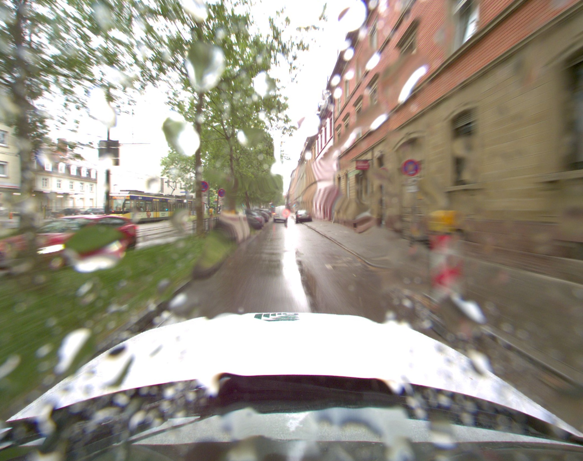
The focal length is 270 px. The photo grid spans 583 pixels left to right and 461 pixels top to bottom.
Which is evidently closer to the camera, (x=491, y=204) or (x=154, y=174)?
(x=491, y=204)

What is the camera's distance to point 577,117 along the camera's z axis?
202 inches

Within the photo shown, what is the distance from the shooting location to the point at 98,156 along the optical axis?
45815mm

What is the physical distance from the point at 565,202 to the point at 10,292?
8.87 m

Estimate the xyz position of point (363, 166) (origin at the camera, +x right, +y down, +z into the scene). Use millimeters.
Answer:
(3768, -3379, 14603)

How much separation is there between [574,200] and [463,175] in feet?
15.0

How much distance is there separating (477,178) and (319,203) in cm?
2665

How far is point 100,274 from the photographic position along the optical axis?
4.62m

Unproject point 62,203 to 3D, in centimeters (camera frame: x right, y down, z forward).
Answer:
(-5463, -635, 6029)

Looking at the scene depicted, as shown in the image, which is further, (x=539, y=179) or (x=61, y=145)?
(x=61, y=145)

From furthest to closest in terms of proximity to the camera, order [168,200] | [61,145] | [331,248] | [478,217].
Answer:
[168,200] > [61,145] > [331,248] > [478,217]

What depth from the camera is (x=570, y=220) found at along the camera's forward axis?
5.03 m

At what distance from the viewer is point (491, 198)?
6.73 m

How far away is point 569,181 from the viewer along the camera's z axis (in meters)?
4.97

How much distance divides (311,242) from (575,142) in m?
8.80

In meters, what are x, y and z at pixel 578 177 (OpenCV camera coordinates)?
(4.75, -0.88, 4.83)

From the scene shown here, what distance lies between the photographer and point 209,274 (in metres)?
6.82

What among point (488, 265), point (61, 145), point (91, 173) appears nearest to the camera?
point (488, 265)

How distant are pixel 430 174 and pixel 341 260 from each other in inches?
166

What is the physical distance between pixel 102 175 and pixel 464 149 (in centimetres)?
5525

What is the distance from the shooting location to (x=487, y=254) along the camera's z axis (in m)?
6.79

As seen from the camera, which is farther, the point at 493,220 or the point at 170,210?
the point at 170,210

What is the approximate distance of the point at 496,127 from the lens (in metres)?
6.42
